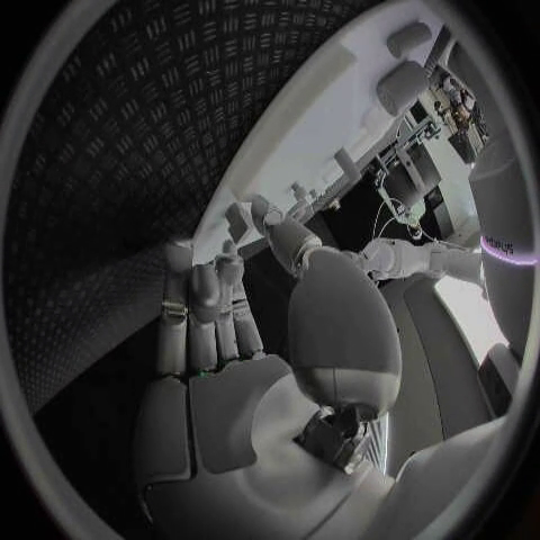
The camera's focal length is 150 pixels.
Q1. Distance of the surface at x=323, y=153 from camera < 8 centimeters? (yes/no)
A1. no

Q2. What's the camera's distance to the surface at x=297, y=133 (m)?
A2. approximately 0.079 meters

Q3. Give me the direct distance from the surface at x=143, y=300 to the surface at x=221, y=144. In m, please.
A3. approximately 0.157 meters

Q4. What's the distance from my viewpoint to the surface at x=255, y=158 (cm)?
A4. approximately 8.5 centimeters

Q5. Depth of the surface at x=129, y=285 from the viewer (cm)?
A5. approximately 9.9 centimeters

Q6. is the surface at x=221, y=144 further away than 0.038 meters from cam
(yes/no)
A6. yes

